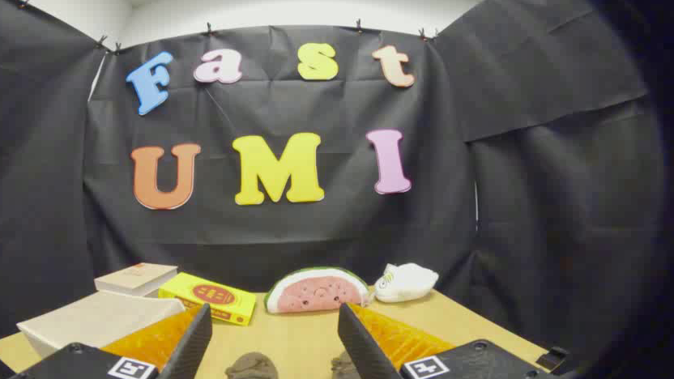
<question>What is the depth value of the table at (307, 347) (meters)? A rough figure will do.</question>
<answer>0.47 meters.</answer>
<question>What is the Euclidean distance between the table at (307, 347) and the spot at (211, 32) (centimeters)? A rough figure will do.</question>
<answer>165 centimeters.</answer>
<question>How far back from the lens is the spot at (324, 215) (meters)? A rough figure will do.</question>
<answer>1.01 meters.</answer>
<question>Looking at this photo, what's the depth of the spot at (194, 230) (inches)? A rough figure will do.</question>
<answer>36 inches.</answer>
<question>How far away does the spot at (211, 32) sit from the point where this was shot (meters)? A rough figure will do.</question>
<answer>1.07 meters.</answer>
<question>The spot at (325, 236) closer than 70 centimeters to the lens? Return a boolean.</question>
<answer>False</answer>
